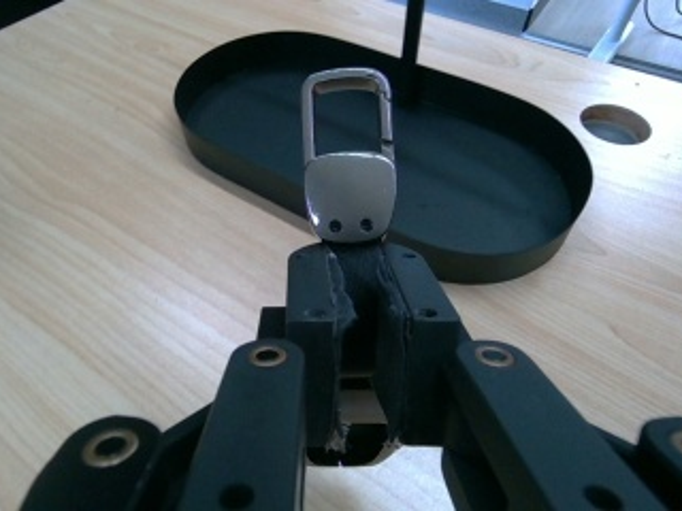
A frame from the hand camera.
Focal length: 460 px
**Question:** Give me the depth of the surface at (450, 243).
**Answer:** 288 mm or so.

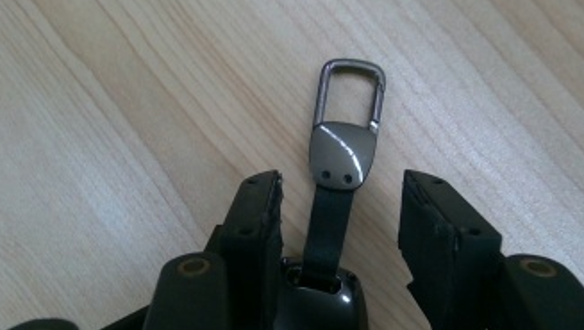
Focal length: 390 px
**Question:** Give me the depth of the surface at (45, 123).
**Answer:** 142 mm or so.

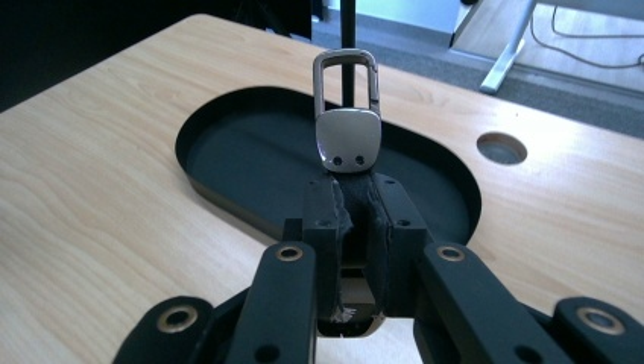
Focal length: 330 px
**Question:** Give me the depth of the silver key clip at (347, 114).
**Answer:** 82 mm or so.

